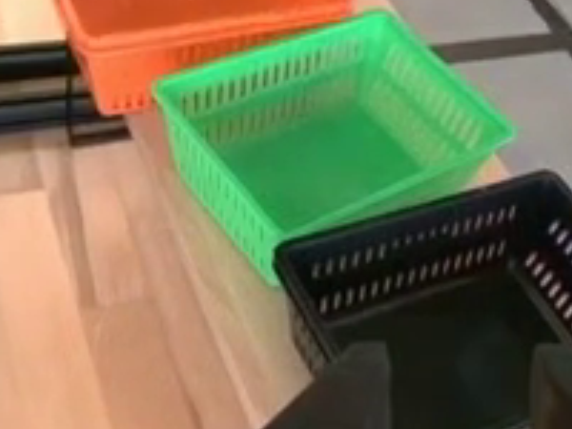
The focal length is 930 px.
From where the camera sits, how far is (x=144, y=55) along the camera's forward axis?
1.591 ft

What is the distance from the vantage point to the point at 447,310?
1.497ft

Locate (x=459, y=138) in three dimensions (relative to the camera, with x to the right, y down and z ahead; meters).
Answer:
(0.098, -0.042, 0.511)

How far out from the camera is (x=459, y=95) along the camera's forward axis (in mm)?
504

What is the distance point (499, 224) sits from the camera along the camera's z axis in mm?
455

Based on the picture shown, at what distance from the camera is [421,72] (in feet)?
1.72

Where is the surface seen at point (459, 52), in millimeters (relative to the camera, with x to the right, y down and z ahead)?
(419, -386, 2180)

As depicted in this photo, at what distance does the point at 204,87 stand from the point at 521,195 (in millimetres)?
170

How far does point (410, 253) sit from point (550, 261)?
76mm

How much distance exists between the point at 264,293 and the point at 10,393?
0.674 ft

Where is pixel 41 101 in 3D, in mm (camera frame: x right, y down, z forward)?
(-182, -85, 713)

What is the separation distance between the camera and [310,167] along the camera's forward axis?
51.5cm

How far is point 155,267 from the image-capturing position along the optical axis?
2.096 ft

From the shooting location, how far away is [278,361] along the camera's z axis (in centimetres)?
42.4

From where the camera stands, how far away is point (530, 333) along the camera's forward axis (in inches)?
17.85

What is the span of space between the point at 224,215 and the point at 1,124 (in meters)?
0.31
